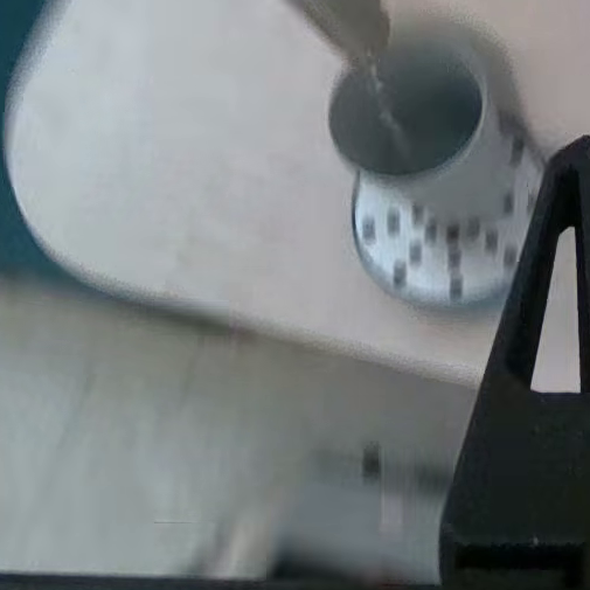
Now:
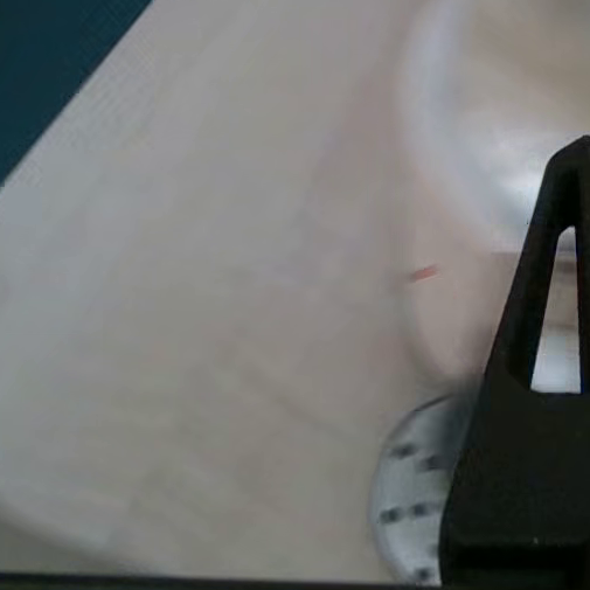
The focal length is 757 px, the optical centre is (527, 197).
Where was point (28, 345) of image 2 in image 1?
[86, 150]
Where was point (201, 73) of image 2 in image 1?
out of view
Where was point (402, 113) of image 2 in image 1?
out of view
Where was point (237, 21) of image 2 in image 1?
out of view
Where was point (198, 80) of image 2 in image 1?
out of view
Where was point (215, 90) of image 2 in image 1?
out of view
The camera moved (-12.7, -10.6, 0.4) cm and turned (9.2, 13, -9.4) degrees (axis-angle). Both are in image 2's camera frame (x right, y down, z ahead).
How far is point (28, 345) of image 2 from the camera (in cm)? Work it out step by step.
Match in image 1: (86, 150)
Lens distortion: small
Corrected for the turn = (86, 150) rotated by (-9.2, -13, 9.4) degrees = (-174, 174)
Disparity in x = -174 - 28 = -202 px
Pixels from centre = -174 - 527 = -701 px
Depth = (focal length * move right - pixels from centre * move ahead) / disparity = (757 * (-12.7) - (-701) * 0.4) / (-202) = (-9613.9 - (-280.4)) / (-202) = -9333.5 / (-202) = 46.2 cm
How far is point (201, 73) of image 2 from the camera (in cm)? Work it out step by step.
Match in image 1: out of view, so can't triangulate
Depth by eye ~ 57.7 cm
